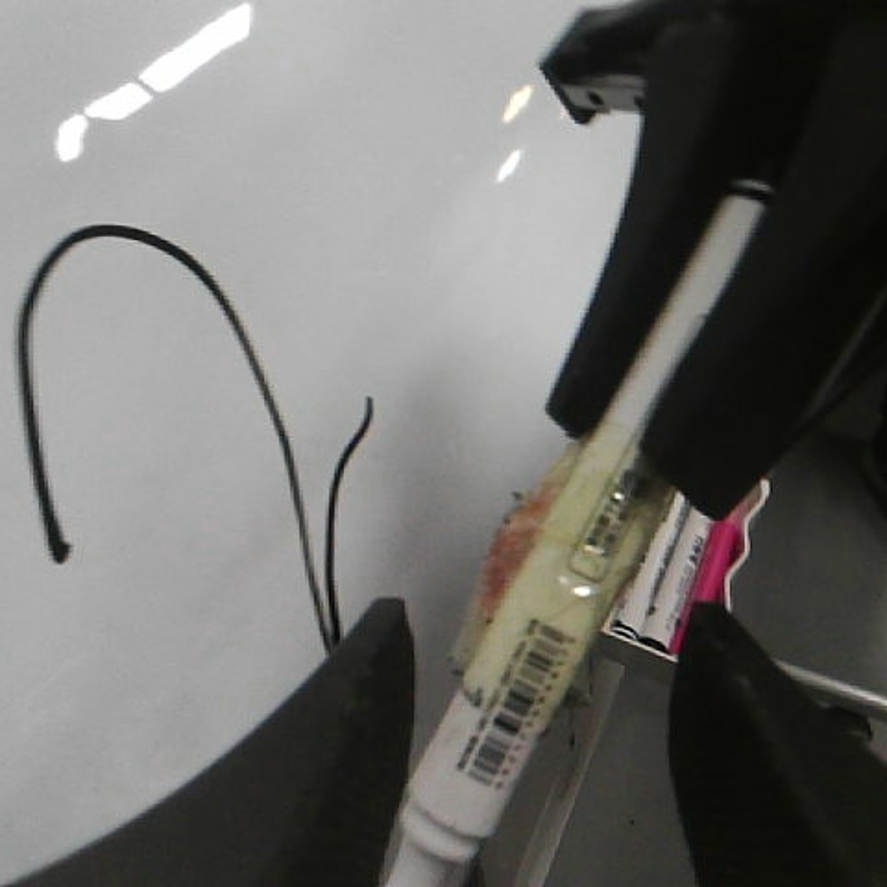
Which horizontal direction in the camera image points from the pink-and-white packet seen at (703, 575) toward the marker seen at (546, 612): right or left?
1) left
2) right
1
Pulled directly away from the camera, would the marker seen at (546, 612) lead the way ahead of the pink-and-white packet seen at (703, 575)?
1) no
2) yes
1
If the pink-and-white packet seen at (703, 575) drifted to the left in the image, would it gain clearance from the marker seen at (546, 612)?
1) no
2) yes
1
